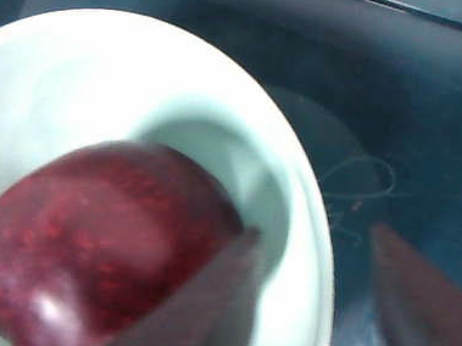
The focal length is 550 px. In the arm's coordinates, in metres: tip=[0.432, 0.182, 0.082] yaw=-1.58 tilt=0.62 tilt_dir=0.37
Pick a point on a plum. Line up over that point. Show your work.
Plum: pixel (96, 246)
Spot straight below the gripper: (318, 243)
Error right in the image ≈ -0.042 m
Error up in the image ≈ 0.000 m
Image right, in the arm's axes = (cos(yaw), sin(yaw)) = (cos(-1.58), sin(-1.58)) = (-0.009, -1.000)
Image up, in the arm's axes = (-sin(yaw), cos(yaw)) = (1.000, -0.009)
Move = error right × image right + error up × image up = -0.042 × (-0.009, -1.000) + 0.000 × (1.000, -0.009) = (0.000, 0.042) m
Target = tip + move = (0.432, 0.182) + (0.000, 0.042) = (0.432, 0.224) m
Length of the move = √(0.000² + 0.042²) = 0.042 m
Lined up before moving (within 0.02 m)? 0.042 ≥ 0.02, so no
